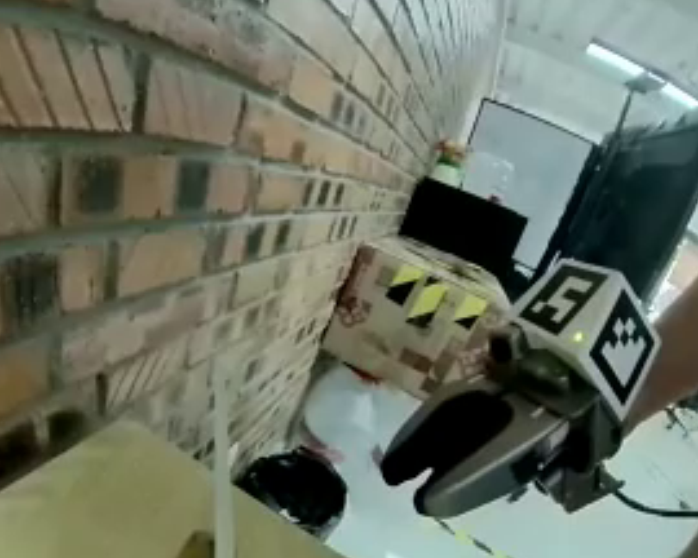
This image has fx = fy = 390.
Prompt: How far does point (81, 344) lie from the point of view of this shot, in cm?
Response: 23.4 cm

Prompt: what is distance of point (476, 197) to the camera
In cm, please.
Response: 153.6 cm

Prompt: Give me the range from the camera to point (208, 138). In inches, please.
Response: 12.0 in

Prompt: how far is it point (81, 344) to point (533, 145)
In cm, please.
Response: 300.2 cm

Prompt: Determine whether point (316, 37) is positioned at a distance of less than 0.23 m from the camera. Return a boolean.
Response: False

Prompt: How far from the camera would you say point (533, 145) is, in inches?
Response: 106.6 in

